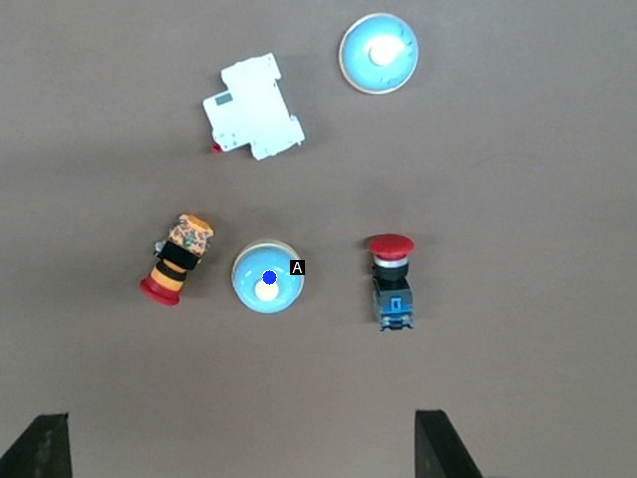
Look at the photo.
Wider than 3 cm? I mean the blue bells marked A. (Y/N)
Y

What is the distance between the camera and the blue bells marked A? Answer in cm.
Depth: 49.5 cm.

